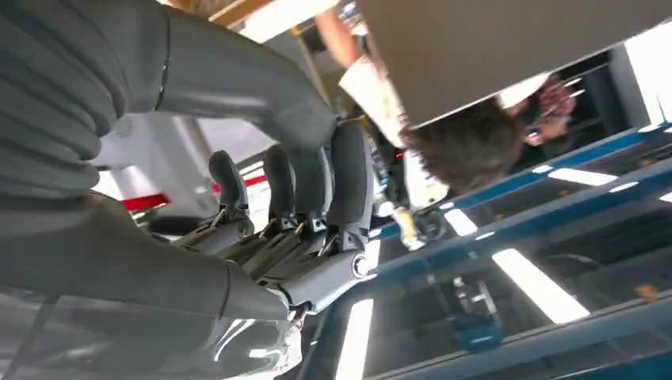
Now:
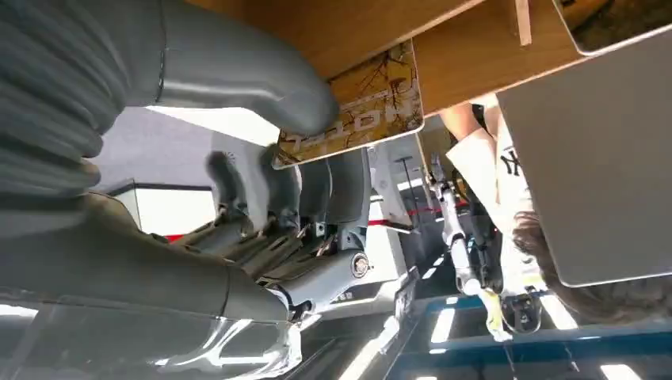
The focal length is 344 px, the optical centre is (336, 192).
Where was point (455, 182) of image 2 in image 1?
[359, 118]
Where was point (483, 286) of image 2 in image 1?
[396, 207]
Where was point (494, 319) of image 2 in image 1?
[408, 232]
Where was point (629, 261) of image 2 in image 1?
[446, 102]
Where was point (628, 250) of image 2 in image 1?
[445, 96]
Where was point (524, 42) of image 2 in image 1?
out of view
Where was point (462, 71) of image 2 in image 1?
out of view
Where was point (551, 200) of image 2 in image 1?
[398, 72]
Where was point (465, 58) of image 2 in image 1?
out of view
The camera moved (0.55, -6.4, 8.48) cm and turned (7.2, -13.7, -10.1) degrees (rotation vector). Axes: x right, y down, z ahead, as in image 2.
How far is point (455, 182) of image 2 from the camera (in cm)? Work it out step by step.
Match in image 1: (359, 118)
Lens distortion: small
Corrected for the turn = (359, 118) rotated by (-7.2, 13.7, 10.1) degrees = (453, 172)
Disparity in y = 172 - 182 = -10 px
Pixels from centre = 172 - 192 = -20 px
Depth = (focal length × move down - pixels from centre × move ahead) / disparity = (344 × (-6.4) - (-20) × 8.48) / (-10) = (-2201.6 - (-169.6)) / (-10) = -2032 / (-10) = 203.2 cm
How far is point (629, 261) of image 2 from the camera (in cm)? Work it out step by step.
Match in image 1: (446, 102)
Lens distortion: small
Corrected for the turn = (446, 102) rotated by (-7.2, 13.7, 10.1) degrees = (554, 169)
Disparity in y = 169 - 261 = -92 px
Pixels from centre = 169 - 192 = -23 px
Depth = (focal length × move down - pixels from centre × move ahead) / disparity = (344 × (-6.4) - (-23) × 8.48) / (-92) = (-2201.6 - (-195.04)) / (-92) = -2006.56 / (-92) = 21.8 cm
